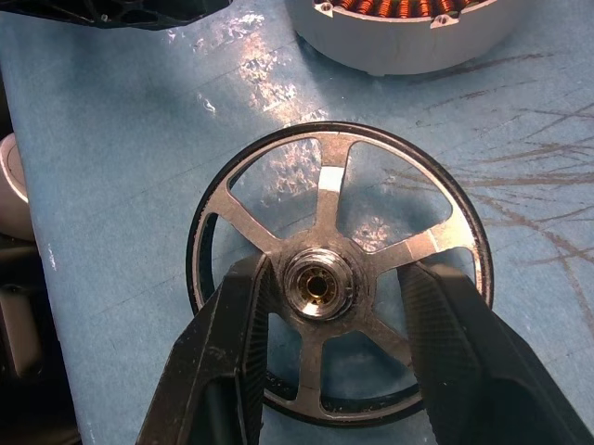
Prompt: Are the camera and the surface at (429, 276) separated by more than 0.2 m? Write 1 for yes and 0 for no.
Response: 0

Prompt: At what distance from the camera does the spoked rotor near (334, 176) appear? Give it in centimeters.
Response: It's roughly 9.5 cm from the lens.

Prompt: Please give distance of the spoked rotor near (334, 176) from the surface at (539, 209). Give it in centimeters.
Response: Close to 7.7 cm.

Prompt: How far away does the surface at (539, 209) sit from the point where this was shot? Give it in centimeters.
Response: Approximately 12.1 cm.

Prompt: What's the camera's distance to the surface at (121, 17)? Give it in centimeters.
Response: Looks like 11.4 cm.

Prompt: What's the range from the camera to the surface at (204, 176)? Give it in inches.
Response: 5.6 in from the camera.

